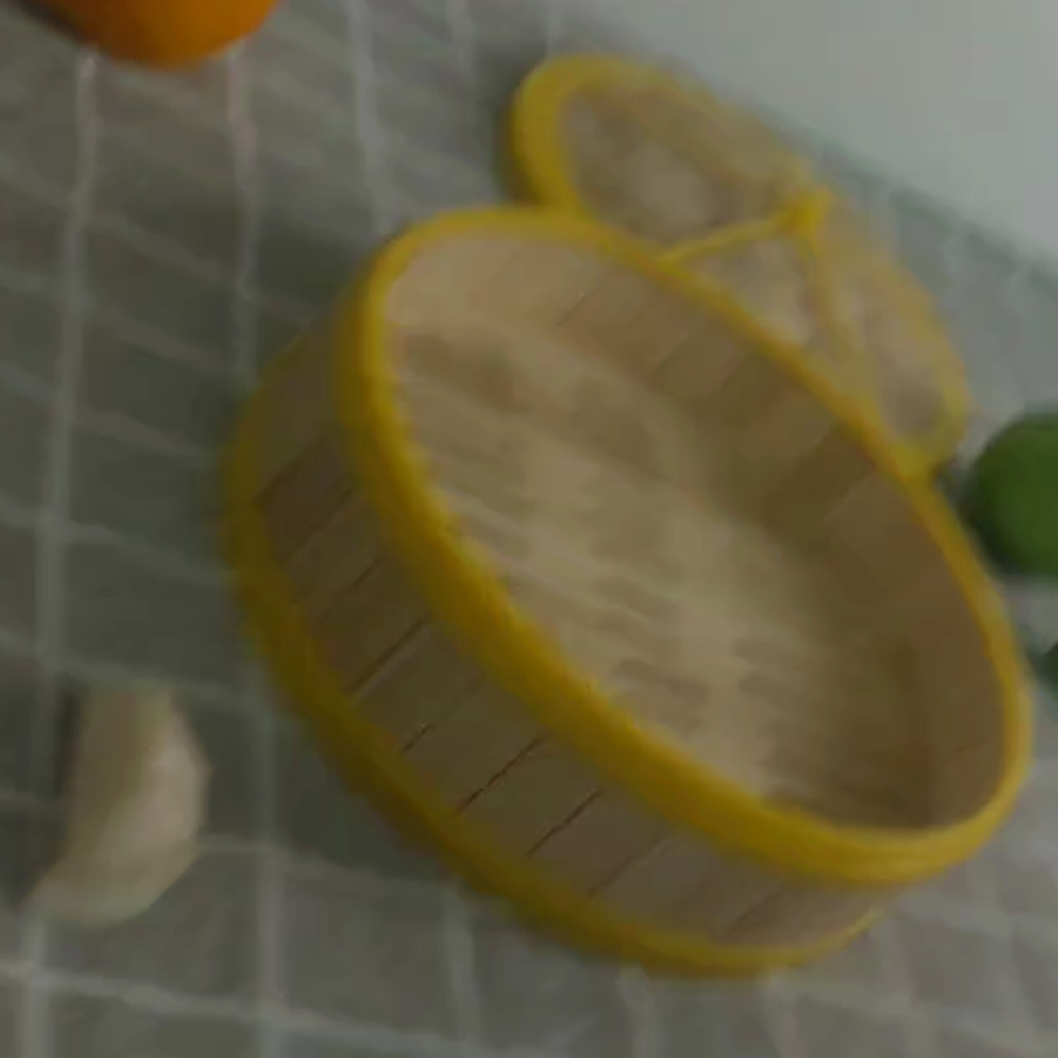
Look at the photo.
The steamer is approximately 20.9 cm in width.
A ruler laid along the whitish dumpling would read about 5.3 cm.
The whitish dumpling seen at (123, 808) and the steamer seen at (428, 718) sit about 7.3 cm from each other.
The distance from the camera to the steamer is 43.1 cm.
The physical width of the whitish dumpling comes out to 3.0 cm.
